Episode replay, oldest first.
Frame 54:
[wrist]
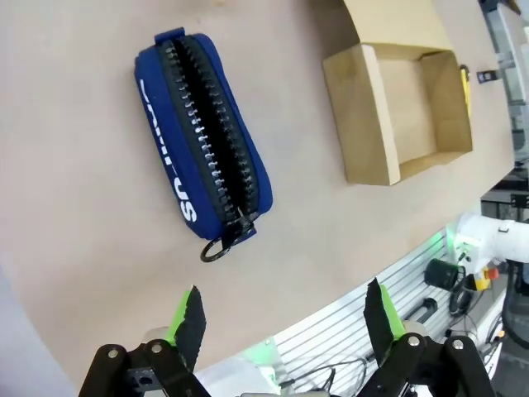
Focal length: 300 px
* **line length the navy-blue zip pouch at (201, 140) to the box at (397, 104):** 15 inches
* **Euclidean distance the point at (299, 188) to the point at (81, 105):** 12 inches
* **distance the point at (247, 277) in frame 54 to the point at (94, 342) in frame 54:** 9 inches
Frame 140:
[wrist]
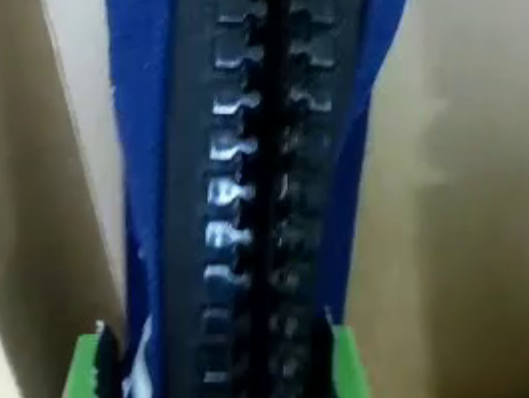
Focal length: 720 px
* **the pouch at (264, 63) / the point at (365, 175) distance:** 5 inches
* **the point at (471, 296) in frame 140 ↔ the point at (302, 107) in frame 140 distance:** 7 inches
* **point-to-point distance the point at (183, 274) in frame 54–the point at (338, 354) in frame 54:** 19 inches
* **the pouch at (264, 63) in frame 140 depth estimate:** 5 inches
